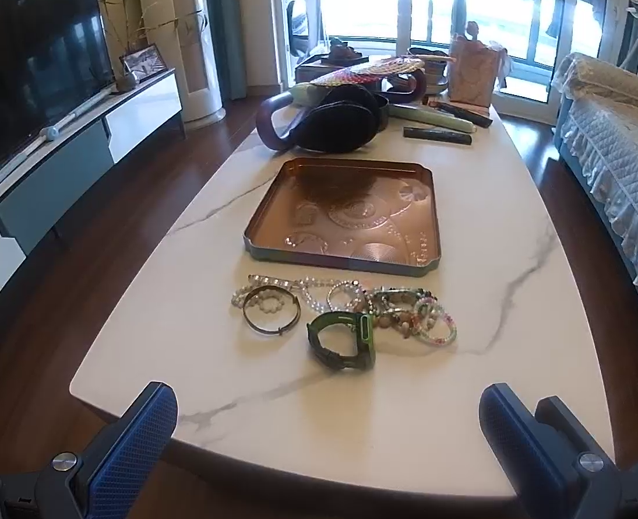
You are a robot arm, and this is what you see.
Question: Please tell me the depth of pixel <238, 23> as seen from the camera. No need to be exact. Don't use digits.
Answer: One hundred eighty-six centimetres.

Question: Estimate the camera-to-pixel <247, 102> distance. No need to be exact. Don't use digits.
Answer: Two hundred sixteen centimetres.

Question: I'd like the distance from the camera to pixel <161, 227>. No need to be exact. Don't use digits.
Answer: One hundred twenty-three centimetres.

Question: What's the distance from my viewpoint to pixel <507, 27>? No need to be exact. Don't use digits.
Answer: Two hundred twenty-seven centimetres.

